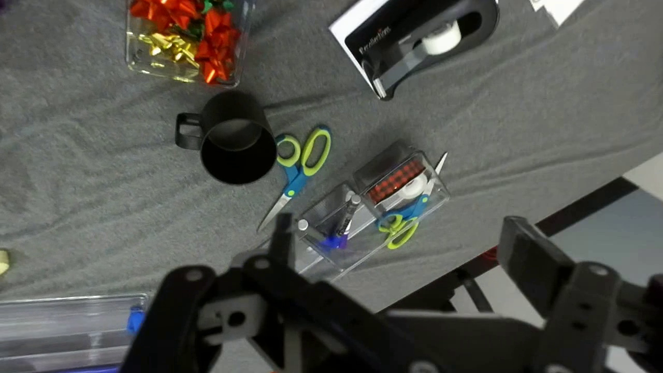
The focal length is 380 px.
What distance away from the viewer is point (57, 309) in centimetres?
59.3

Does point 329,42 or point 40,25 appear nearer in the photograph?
point 40,25

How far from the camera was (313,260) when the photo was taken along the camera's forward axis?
2.272ft

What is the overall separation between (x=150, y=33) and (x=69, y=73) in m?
0.16

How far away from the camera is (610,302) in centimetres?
9.4

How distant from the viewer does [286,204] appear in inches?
23.99

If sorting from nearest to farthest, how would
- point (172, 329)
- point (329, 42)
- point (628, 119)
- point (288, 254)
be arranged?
point (172, 329), point (288, 254), point (329, 42), point (628, 119)

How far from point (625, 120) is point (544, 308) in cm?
79.4

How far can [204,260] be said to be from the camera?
62.4 cm

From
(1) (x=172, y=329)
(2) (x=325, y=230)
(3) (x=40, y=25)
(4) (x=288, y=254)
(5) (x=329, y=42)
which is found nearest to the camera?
(1) (x=172, y=329)

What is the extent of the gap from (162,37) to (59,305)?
49.4cm

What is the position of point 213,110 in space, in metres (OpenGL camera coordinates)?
(-0.132, 0.086, -0.421)

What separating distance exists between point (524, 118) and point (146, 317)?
0.69 m

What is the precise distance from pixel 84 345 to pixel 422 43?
2.349 feet

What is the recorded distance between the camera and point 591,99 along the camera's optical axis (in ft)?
2.21

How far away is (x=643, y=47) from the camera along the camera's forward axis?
63.5 centimetres

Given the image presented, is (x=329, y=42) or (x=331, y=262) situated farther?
(x=331, y=262)

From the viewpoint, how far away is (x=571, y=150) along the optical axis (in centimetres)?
73.7

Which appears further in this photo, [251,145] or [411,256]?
[411,256]

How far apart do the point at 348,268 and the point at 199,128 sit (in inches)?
16.13

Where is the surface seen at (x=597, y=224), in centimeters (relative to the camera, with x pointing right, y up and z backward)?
(128.4, -17.7, -184.9)

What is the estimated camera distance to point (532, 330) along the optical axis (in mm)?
91

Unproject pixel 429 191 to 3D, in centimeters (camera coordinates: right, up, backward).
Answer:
(17.2, -0.6, -68.0)
